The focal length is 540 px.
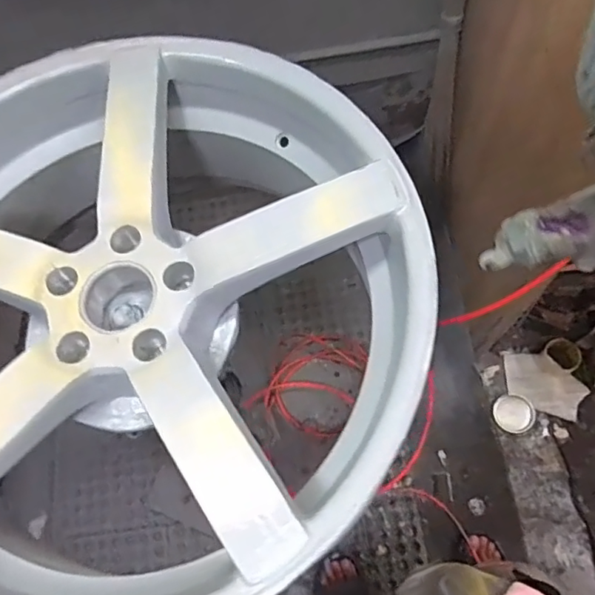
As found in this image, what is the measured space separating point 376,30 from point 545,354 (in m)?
0.849

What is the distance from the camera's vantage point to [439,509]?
121.8 centimetres

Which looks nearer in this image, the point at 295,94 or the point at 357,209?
the point at 357,209

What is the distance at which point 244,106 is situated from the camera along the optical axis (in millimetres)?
578

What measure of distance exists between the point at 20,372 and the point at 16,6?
92.5 cm

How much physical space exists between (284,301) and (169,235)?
964 mm

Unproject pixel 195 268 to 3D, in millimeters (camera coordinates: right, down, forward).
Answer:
(-91, -26, 484)

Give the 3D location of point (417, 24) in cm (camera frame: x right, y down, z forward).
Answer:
(24.8, -56.8, 112.7)

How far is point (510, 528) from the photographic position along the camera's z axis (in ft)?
3.987

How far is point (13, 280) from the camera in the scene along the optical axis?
0.486 meters

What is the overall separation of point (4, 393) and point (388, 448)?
1.020 ft

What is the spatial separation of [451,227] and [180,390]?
1.116m

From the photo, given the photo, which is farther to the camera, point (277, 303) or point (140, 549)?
point (277, 303)

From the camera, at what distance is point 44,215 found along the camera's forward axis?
0.673m

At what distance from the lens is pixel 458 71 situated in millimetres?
1168

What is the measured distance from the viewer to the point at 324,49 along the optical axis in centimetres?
121.1

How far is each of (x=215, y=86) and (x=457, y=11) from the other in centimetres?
73.7

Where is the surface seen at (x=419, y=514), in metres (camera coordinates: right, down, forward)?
(0.278, 0.493, 1.232)

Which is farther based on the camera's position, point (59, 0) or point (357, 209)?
point (59, 0)

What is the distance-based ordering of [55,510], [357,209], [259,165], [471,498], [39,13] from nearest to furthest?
[357,209] → [259,165] → [39,13] → [471,498] → [55,510]

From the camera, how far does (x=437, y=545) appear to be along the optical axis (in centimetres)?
120.1

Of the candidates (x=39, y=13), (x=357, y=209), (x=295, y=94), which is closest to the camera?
(x=357, y=209)

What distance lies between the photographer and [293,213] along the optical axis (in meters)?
0.489
